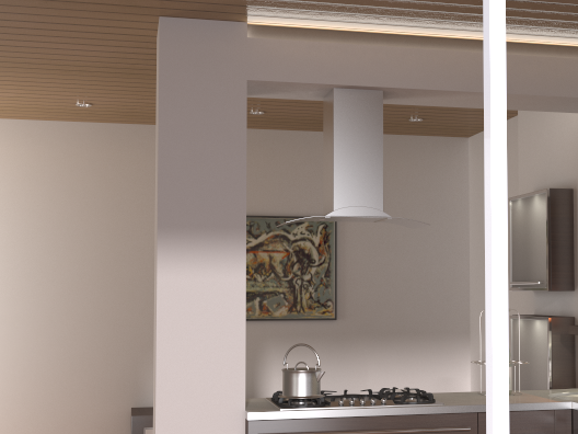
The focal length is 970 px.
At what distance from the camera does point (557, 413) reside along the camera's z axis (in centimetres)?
461

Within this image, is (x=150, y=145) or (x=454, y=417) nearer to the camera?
(x=454, y=417)

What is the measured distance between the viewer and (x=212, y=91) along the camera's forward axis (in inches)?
179

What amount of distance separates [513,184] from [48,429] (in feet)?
12.4

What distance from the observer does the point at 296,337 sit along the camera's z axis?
7478 millimetres

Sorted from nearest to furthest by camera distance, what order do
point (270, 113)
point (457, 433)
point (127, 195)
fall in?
point (457, 433)
point (270, 113)
point (127, 195)

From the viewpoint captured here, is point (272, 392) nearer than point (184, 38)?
No

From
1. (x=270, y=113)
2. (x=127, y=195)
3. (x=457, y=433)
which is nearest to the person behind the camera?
(x=457, y=433)

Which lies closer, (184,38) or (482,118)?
(184,38)

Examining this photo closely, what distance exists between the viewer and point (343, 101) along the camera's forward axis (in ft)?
15.5

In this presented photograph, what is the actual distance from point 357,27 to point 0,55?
197 centimetres

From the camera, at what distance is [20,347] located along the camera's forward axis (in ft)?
23.5

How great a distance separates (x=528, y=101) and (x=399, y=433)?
1.83m

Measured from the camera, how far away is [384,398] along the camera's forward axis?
4.54 m

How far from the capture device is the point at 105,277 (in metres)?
7.29

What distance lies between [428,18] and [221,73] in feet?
3.24

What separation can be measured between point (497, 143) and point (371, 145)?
11.8 ft

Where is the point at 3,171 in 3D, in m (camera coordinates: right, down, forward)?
(-2.04, -0.32, 7.24)

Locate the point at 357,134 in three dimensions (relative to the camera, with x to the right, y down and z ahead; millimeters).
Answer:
(334, -401, 4717)

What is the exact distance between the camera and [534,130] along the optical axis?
6147 mm

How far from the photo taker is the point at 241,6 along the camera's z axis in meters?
4.34

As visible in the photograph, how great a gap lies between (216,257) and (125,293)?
2970 mm

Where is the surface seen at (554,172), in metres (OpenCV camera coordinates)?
(1.62, -0.27, 5.84)
